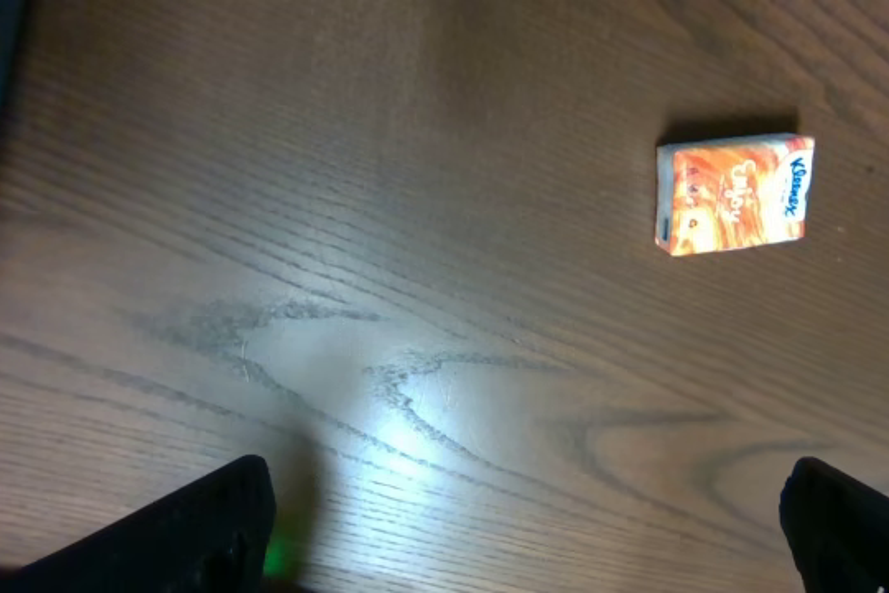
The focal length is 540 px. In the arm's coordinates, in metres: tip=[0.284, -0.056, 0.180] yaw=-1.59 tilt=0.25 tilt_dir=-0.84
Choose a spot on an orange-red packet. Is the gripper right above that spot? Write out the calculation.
Orange-red packet: at (731, 182)
Where the gripper would land: (454, 260)
Error right in the image ≈ 0.131 m
Error up in the image ≈ 0.042 m
Image right, in the arm's axes = (cos(yaw), sin(yaw)) = (cos(-1.59), sin(-1.59)) = (-0.019, -1.000)
Image up, in the arm's axes = (-sin(yaw), cos(yaw)) = (1.000, -0.019)
Move = error right · image right + error up · image up = 0.131 · (-0.019, -1.000) + 0.042 · (1.000, -0.019) = (0.040, -0.132) m
Target = tip + move = (0.284, -0.056) + (0.040, -0.132) = (0.324, -0.188) m
Distance to move = √(0.040² + (-0.132)²) = 0.138 m
Lined up (within 0.02 m)? 0.138 ≥ 0.02, so no
